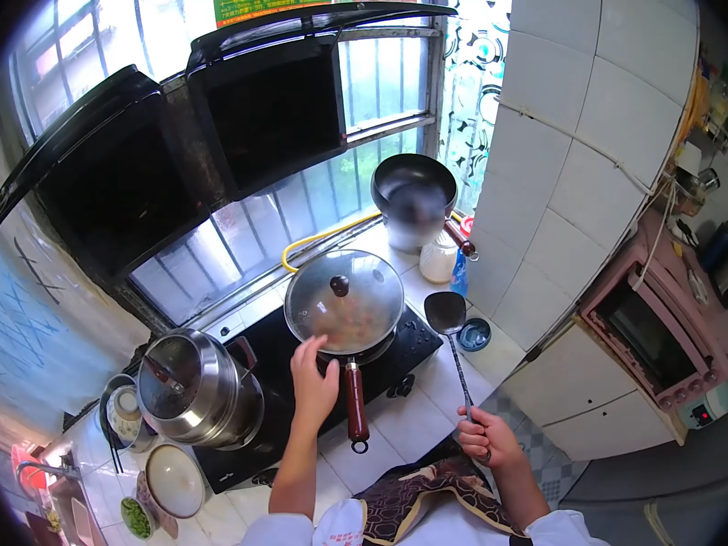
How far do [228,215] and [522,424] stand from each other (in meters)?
6.68

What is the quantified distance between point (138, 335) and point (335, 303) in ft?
2.09

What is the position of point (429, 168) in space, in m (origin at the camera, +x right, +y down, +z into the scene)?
(0.204, -0.331, 0.823)

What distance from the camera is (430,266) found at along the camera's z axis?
80.0 cm

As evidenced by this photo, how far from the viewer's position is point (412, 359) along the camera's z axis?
2.091 ft

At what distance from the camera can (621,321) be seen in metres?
0.48

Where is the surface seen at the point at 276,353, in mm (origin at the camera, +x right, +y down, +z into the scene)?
(-262, 238, 775)

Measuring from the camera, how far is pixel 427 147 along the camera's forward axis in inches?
36.07

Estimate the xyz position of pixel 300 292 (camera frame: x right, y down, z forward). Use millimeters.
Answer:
(-142, 44, 611)

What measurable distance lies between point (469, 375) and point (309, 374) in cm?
46.0

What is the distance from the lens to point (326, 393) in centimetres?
38.3

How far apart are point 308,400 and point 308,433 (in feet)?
0.17

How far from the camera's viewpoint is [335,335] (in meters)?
0.62

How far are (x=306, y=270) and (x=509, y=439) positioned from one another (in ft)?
1.74

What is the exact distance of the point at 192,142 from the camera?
0.46 meters

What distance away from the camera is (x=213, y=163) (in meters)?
0.53

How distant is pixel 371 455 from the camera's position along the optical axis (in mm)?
541

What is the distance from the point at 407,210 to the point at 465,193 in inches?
10.47
